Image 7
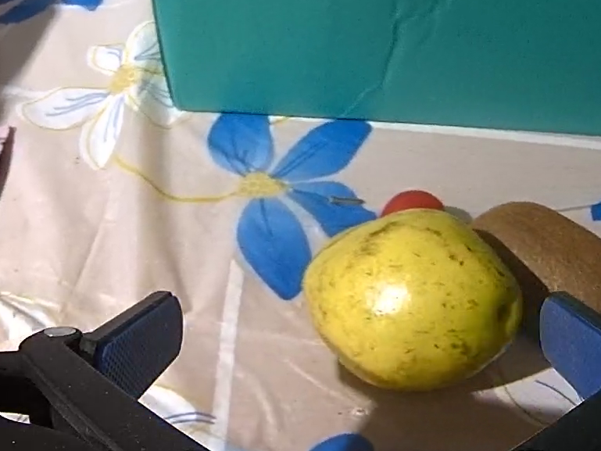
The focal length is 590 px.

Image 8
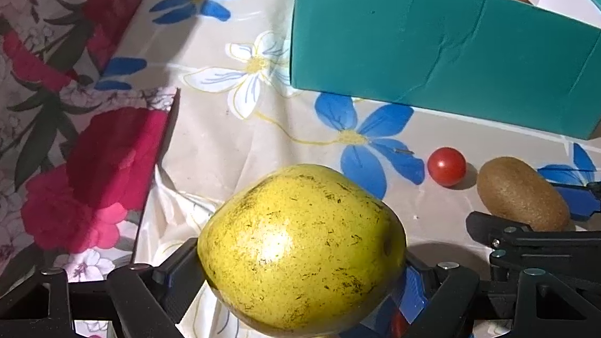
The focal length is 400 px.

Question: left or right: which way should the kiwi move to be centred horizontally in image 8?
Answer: left

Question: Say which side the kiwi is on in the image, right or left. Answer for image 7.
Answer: right

